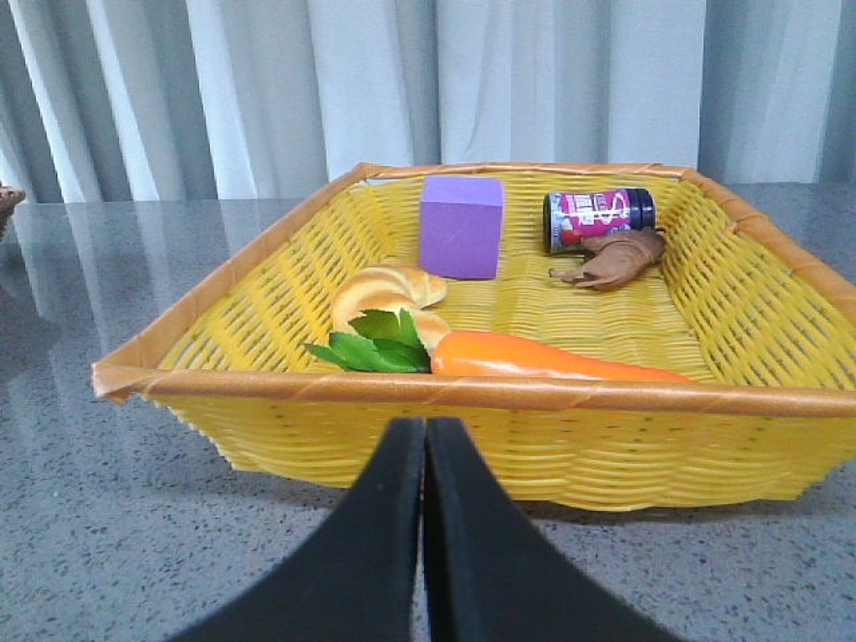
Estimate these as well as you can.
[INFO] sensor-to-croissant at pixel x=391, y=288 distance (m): 0.374
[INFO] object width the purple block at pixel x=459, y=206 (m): 0.057
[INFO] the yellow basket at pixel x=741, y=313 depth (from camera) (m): 0.346
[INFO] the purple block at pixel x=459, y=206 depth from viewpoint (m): 0.458
